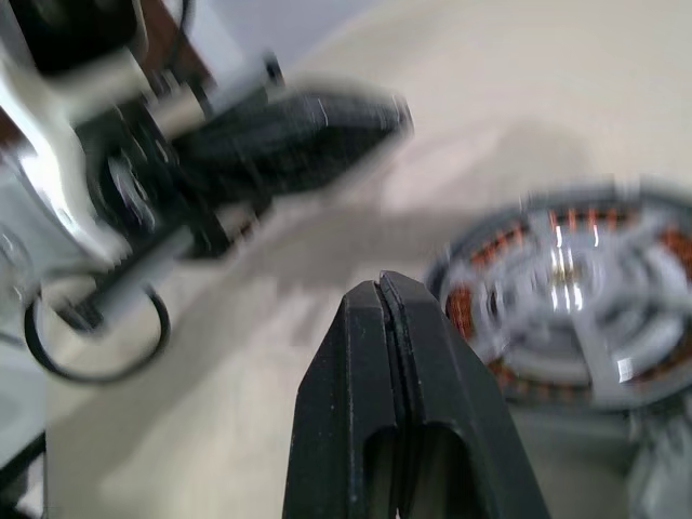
What is the true 3D distance from the point at column 408, row 478 to the point at column 243, row 334, in mm? Reply in plain English. The distance separating the point at column 408, row 478 and the point at column 243, row 334 is roughly 169 mm.
Please report the distance between the lens and the point at column 157, row 174. (Unit: mm) Reply in plain English. The distance from the camera to the point at column 157, row 174 is 134 mm.
Not the pixel distance, the real one: how far is the point at column 157, row 174 from the point at column 385, row 125, in mm? Reply in plain English. The segment joining the point at column 157, row 174 and the point at column 385, row 125 has a length of 73 mm.
distance the point at column 425, row 217 and the point at column 537, row 149
(Unit: mm) Reply in plain English. distance from the point at column 425, row 217 to the point at column 537, row 149 is roughly 62 mm
Which is farther out, the point at column 408, row 478 or the point at column 537, row 149? Reply in plain English. Looking at the point at column 408, row 478 and the point at column 537, row 149, the one further back is the point at column 537, row 149.
Is it the point at column 79, row 77 or the point at column 243, row 334 that's farther from the camera? Reply in plain English. For the point at column 79, row 77 versus the point at column 243, row 334, the deeper object is the point at column 243, row 334.
Does the point at column 385, row 125 fall at a range of less than 60 mm from the camera? (Y/N) N.
Camera-to-point at column 425, row 217 range, in mm? Reply in plain English. The point at column 425, row 217 has a depth from the camera of 210 mm.
